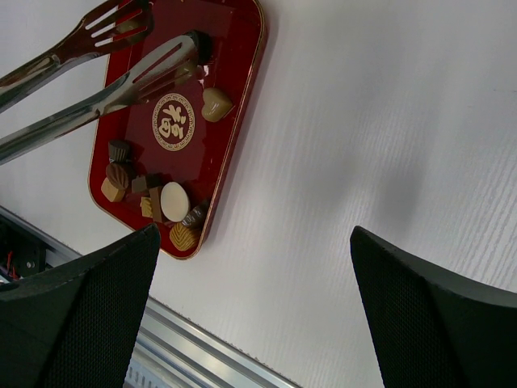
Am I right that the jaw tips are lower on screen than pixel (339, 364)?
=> no
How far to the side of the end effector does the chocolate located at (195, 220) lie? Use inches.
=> 2.2 inches left
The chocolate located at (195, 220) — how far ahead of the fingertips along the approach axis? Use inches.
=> 3.4 inches
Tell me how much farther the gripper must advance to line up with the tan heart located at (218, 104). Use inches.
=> 6.0 inches
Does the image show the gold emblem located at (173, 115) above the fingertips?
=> yes
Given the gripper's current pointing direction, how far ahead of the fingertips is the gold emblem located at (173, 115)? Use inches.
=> 6.9 inches
